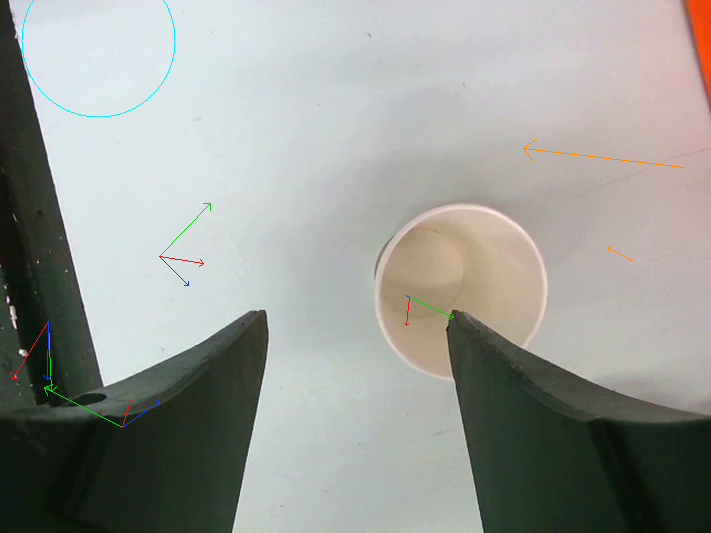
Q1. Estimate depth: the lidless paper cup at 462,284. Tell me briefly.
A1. Roughly 306 millimetres.

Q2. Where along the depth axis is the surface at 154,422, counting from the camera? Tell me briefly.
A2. Estimated at 69 millimetres.

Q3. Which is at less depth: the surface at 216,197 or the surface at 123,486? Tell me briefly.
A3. Closer: the surface at 123,486

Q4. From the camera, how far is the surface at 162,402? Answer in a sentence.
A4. I'd say 73 millimetres.

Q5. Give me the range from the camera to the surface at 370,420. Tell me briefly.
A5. Looks like 310 millimetres.

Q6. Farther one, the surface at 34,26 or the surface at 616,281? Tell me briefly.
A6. Looks like the surface at 616,281.

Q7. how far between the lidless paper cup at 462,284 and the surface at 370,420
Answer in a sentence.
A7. I'd say 117 millimetres.

